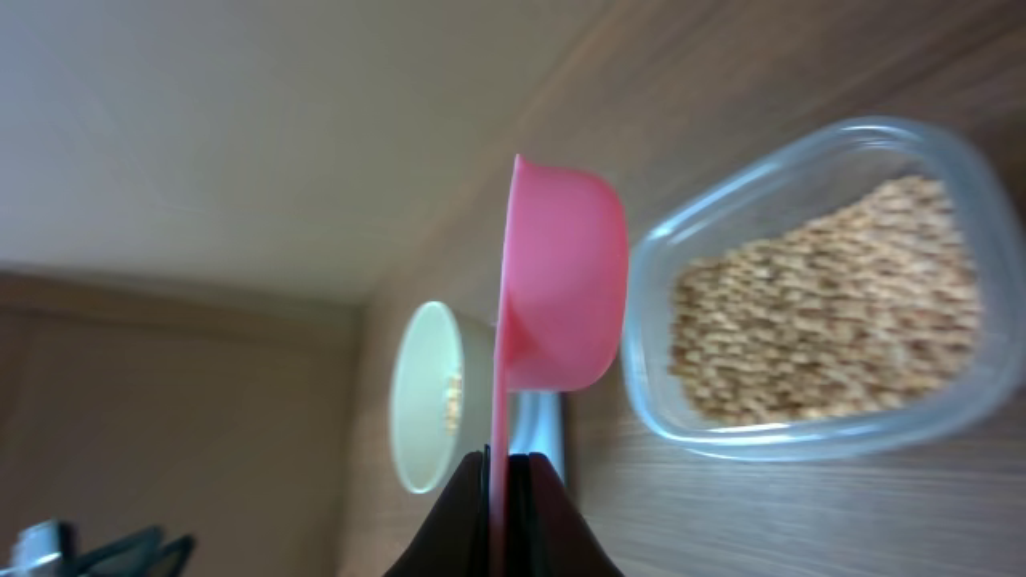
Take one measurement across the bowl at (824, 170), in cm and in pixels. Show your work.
Physical size ≈ 12.1 cm
Edge pixels: (796, 141), (848, 455)
Size in the image = √((848 − 796)² + (455 − 141)²) = 318 px
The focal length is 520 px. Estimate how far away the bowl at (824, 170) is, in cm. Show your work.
Depth = focal length × physical size / size in the image = 520 × 12.1 / 318 = 19.8 cm
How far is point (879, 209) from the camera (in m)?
0.212
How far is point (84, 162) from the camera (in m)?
0.696
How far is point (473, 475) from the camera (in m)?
0.081
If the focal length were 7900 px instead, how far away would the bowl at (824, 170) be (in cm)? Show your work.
Depth = focal length × physical size / size in the image = 7900 × 12.1 / 318 = 300.6 cm
